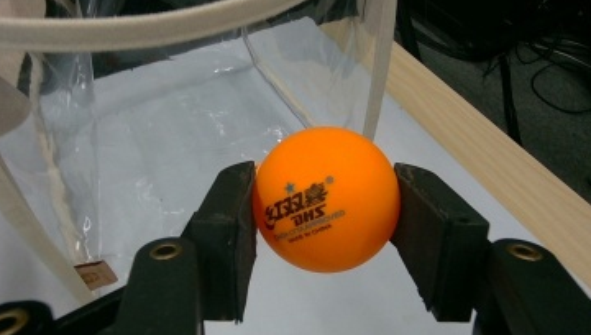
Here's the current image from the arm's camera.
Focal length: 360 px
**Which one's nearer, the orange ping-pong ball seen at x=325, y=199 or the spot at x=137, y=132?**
The orange ping-pong ball seen at x=325, y=199

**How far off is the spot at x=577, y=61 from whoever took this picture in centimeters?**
About 147.5 cm

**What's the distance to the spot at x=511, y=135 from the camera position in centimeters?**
About 124.1 cm

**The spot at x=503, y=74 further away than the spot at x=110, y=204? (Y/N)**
Y

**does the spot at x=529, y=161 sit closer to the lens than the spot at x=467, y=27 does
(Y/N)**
Y

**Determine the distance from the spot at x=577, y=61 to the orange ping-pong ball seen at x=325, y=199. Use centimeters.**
About 187.9 cm

